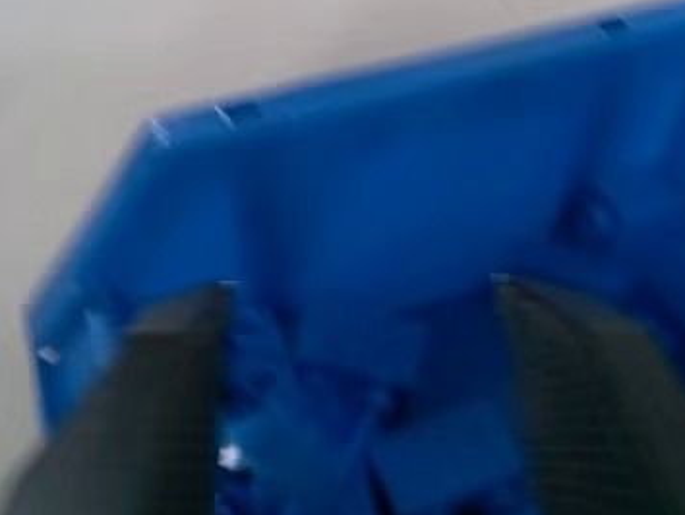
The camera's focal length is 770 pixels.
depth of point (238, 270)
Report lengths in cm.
Roughly 17.5 centimeters from the viewpoint.

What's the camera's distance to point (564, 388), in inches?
Close to 3.1 inches.

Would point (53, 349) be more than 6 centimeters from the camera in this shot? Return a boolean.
True

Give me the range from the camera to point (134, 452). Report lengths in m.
0.065 meters or so.

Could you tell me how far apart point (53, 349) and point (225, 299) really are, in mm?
Just about 81 millimeters.

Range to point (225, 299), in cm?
9.0 centimeters from the camera.

